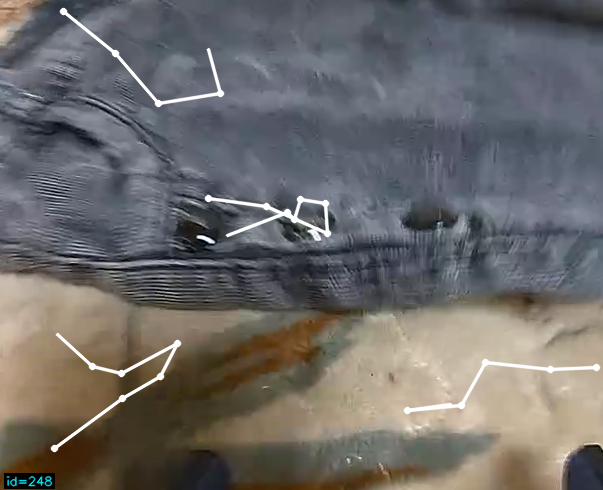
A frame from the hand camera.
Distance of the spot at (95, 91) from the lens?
Relative to the camera, the spot at (95, 91) sits at a depth of 22.1cm.
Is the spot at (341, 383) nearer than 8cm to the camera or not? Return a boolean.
false
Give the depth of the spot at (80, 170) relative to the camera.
Along the camera's viewing axis, the spot at (80, 170) is 19.3cm out.
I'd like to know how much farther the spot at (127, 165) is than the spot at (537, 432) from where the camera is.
Behind the spot at (537, 432), at a greater camera distance, sits the spot at (127, 165), by 5.3cm.
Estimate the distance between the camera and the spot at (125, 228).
The range from the camera to the spot at (125, 228) is 18.1cm.
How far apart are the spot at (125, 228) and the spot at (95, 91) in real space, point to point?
The actual distance between the spot at (125, 228) and the spot at (95, 91) is close to 8.1cm.
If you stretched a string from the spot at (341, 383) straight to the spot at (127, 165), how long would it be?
The straight-line distance between the spot at (341, 383) and the spot at (127, 165) is 11.0cm.
